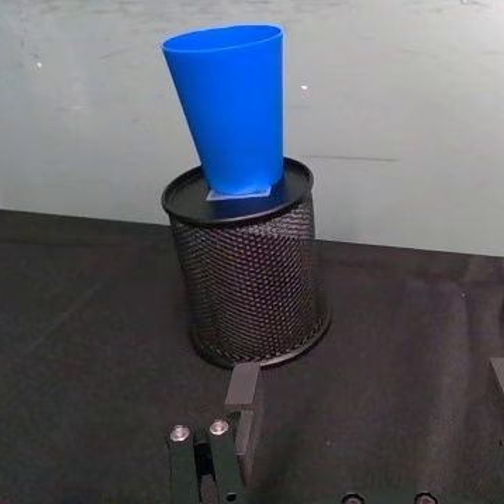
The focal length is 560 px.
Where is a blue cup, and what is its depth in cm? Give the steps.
Location: (230, 109)
Edges: (183, 111), (283, 111)
Size in the image = 283 - 183 = 100 px
True size ≈ 5.2 cm
Distance = focal length * true size / size in the image = 560 * 5.2 / 100 = 29.1 cm
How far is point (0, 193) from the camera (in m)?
0.96
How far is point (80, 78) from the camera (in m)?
0.78
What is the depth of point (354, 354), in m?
0.32
